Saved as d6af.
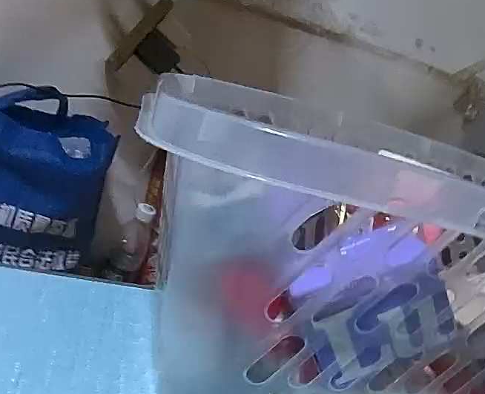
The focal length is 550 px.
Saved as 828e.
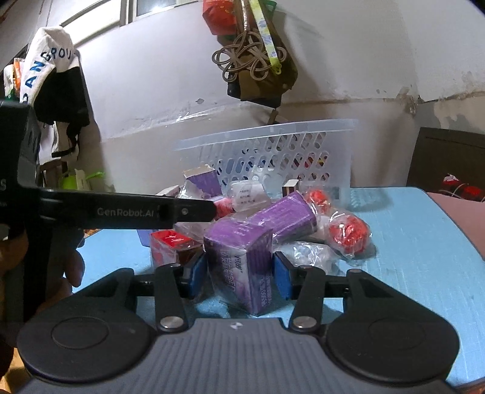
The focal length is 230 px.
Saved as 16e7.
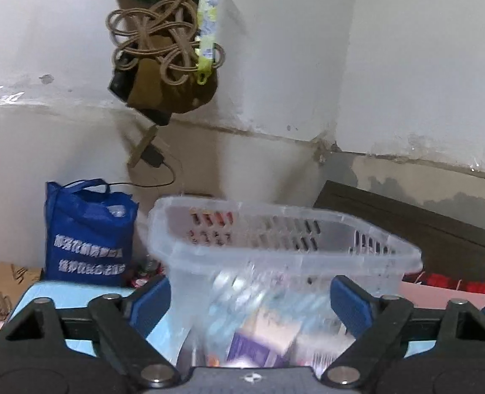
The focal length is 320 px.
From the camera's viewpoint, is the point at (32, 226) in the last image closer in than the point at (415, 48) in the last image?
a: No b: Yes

b

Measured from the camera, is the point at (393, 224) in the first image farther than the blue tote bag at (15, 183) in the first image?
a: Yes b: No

b

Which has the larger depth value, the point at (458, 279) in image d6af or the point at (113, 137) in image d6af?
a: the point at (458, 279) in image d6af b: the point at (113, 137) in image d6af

b

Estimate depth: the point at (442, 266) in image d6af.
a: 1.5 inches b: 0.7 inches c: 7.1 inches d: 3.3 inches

c

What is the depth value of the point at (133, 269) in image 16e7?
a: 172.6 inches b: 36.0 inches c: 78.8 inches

b

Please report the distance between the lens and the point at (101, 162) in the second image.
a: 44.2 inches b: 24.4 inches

a

